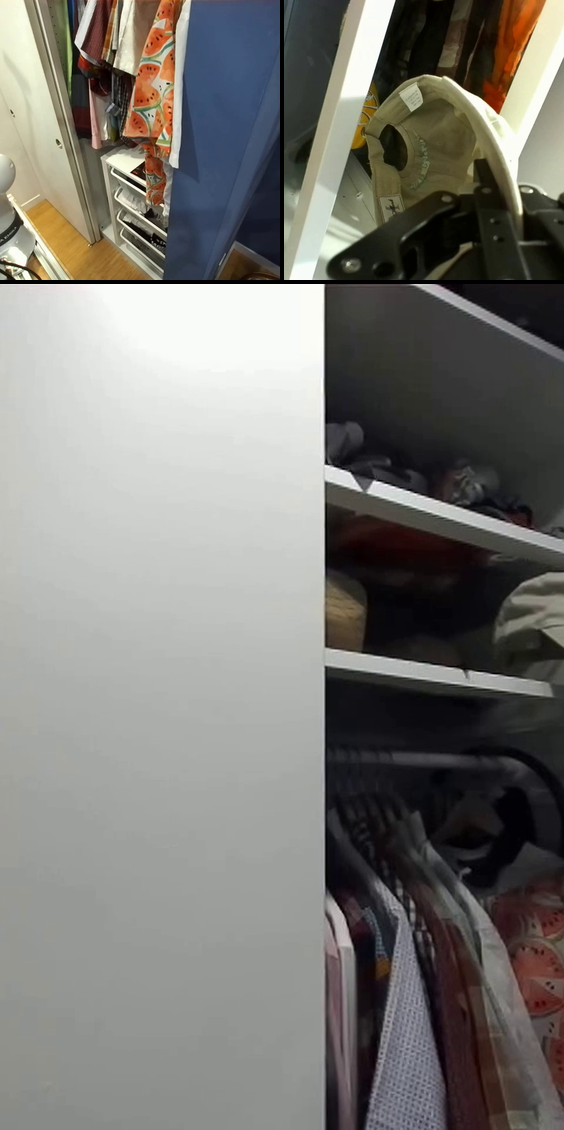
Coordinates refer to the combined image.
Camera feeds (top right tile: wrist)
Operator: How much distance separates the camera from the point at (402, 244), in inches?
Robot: Somewhere near 3.7 inches.
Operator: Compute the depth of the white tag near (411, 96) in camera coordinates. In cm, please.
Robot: The depth is 19.2 centimeters.
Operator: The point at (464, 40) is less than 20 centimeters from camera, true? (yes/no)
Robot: no
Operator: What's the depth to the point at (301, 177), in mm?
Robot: It's about 520 millimeters away.
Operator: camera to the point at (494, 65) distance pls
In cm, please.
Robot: Around 37.1 centimeters.
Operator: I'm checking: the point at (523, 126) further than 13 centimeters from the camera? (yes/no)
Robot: yes
